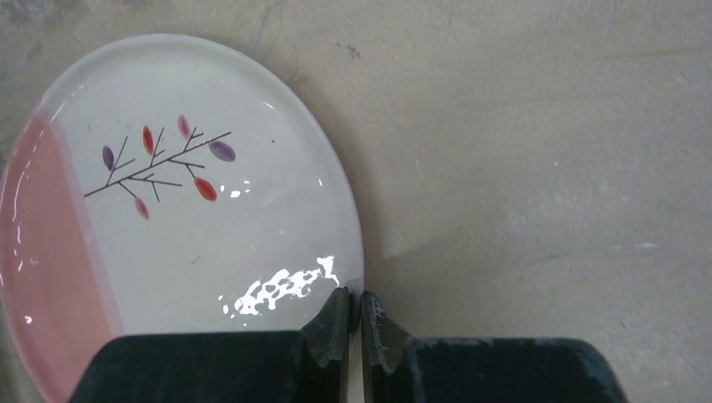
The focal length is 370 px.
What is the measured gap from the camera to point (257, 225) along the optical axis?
0.164 meters

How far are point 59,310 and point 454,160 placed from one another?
22.5 cm

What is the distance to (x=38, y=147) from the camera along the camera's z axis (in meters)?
0.195

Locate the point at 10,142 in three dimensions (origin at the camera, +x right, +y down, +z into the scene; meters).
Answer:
(-0.208, -0.038, 0.213)

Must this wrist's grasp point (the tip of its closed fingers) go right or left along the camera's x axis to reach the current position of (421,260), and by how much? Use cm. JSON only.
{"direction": "right", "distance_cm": 2.7}

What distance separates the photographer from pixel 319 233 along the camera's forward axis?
15.7 cm

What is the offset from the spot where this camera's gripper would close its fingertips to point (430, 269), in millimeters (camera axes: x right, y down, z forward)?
(30, -10, 5)

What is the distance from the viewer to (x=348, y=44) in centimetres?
15.7

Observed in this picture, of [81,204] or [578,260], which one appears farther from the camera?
[81,204]

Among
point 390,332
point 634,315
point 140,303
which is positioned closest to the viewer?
point 390,332

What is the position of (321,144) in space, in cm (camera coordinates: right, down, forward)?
(-1.7, -2.6, 15.4)

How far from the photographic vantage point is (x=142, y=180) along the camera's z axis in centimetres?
17.8

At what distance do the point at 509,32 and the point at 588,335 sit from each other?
120 millimetres

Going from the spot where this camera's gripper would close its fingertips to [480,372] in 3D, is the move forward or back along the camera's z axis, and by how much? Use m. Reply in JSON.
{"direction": "back", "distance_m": 0.115}

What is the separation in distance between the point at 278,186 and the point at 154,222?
0.228ft

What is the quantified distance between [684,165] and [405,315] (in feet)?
0.382

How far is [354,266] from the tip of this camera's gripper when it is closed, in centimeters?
1.3

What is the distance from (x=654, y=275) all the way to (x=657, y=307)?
1.2 centimetres

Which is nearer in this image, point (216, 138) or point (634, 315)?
point (634, 315)

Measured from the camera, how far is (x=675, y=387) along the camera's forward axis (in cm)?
13.0

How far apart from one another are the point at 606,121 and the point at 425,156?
0.221 feet

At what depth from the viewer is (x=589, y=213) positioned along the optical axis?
13.5 centimetres

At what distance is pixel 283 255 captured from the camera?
0.534 ft

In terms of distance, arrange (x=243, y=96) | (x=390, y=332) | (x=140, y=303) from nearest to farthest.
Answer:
(x=390, y=332) < (x=243, y=96) < (x=140, y=303)

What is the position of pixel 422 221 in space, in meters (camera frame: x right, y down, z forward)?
(0.025, 0.006, 0.151)

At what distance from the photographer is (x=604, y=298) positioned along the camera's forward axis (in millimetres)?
135

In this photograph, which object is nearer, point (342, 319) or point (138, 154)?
point (342, 319)
